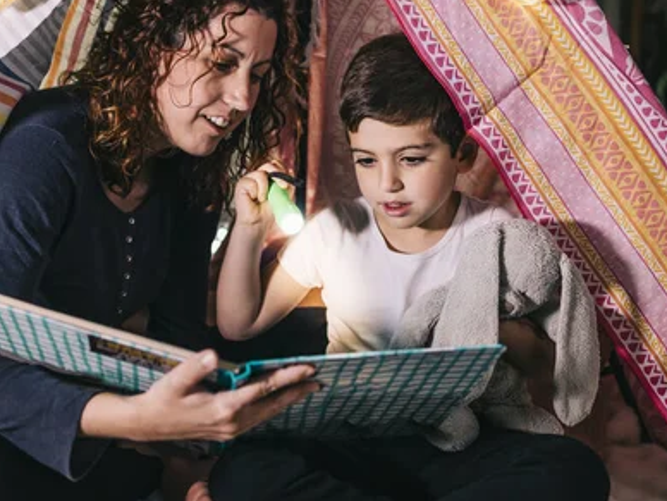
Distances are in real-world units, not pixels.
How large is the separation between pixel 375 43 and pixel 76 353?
2.11 ft

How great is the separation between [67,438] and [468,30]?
2.27ft

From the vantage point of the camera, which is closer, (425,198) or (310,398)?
(310,398)

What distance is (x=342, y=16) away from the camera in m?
1.69

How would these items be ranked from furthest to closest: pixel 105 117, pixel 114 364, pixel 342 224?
pixel 342 224 > pixel 105 117 > pixel 114 364

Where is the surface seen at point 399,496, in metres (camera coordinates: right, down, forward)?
(0.08, 0.29, 1.26)

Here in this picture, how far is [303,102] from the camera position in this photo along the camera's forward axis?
4.86 feet

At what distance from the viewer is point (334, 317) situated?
4.50 ft

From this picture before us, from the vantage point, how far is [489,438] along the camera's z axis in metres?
1.25

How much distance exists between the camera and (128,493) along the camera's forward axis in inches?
49.5

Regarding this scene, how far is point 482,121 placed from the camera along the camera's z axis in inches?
52.1

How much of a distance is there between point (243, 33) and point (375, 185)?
0.82 ft

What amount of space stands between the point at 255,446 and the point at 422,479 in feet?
0.66

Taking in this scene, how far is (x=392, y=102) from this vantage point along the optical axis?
129 centimetres

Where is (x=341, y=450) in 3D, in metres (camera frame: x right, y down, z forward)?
(0.01, 0.24, 1.26)

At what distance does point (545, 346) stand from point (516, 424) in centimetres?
11

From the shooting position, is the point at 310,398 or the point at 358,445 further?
the point at 358,445

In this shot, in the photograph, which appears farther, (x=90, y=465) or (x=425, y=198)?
(x=425, y=198)

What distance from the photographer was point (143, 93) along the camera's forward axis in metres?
1.18

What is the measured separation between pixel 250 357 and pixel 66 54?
0.53m

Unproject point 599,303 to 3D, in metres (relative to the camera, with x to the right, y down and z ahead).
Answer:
(0.33, 0.07, 1.35)

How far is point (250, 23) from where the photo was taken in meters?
1.17

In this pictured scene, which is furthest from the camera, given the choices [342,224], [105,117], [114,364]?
[342,224]
